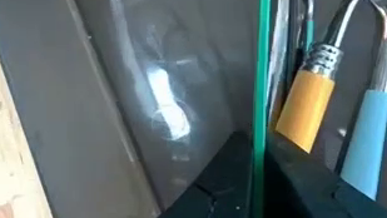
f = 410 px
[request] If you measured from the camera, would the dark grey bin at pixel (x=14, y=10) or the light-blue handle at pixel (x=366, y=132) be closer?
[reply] The light-blue handle is closer to the camera.
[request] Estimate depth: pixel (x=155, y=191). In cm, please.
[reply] Its depth is about 14.8 cm.
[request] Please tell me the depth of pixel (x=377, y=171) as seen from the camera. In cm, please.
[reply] Depth: 12.2 cm.
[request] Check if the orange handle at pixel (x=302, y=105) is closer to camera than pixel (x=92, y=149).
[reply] Yes
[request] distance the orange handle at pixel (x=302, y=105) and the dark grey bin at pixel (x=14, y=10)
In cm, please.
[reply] That's roughly 11.0 cm.
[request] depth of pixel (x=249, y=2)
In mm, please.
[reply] It's 143 mm away.
